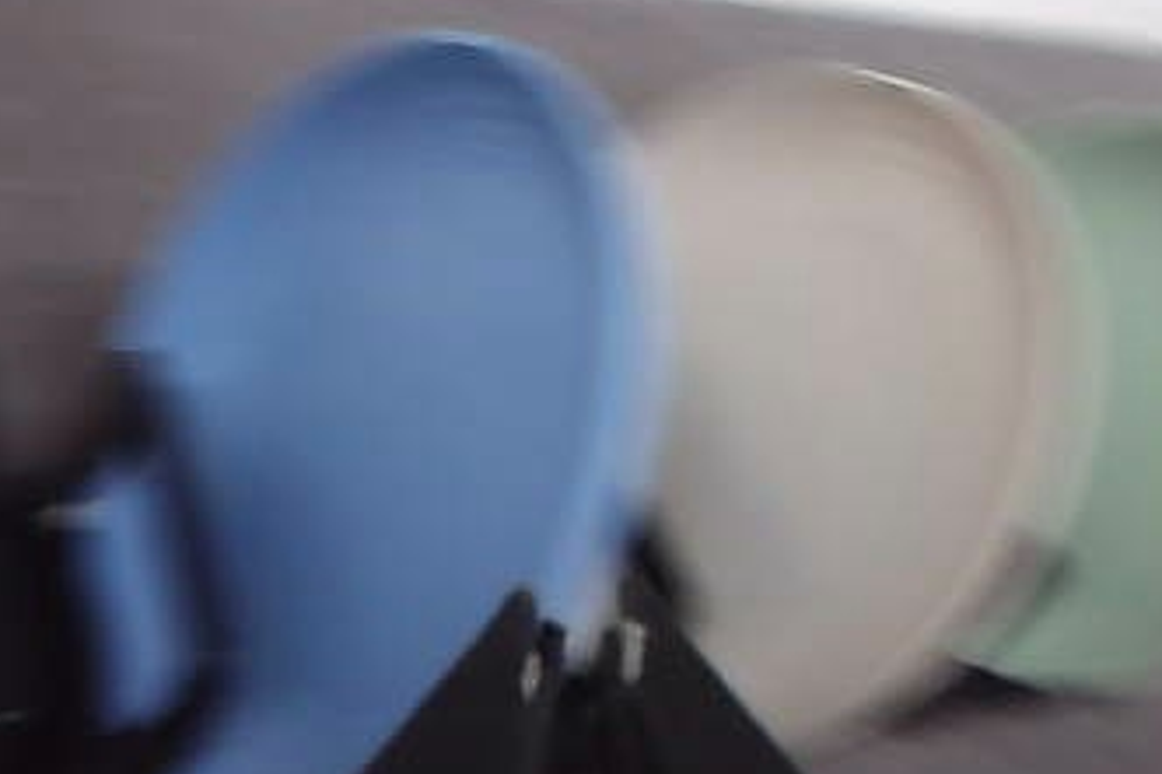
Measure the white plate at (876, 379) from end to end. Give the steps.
Real span ≈ 17.9 cm
Edges: (856, 71), (887, 705)
Apparent span = sqrt((887 - 856)^2 + (705 - 71)^2) = 635 px
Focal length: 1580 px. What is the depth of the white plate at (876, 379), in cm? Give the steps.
Depth = focal length * real span / apparent span = 1580 * 17.9 / 635 = 44.5 cm
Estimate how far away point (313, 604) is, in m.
0.408
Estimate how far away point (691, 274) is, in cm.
51.0
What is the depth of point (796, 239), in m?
0.490
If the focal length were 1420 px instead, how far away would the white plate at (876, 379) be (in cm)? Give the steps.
Depth = focal length * real span / apparent span = 1420 * 17.9 / 635 = 40.0 cm
